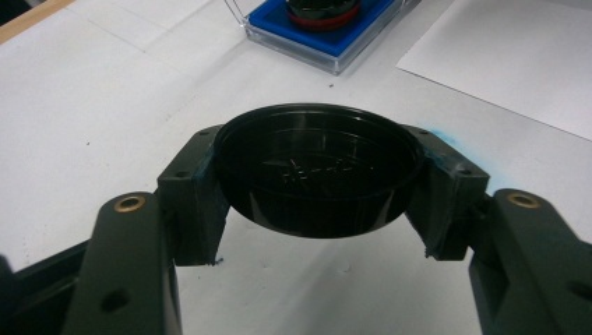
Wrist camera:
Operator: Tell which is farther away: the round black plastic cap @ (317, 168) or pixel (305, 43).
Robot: pixel (305, 43)
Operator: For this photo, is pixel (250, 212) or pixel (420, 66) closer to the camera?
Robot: pixel (250, 212)
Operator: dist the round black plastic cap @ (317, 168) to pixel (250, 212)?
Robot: 0.034 m
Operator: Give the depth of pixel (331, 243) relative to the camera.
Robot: 0.142 m
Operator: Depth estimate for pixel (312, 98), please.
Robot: 0.194 m
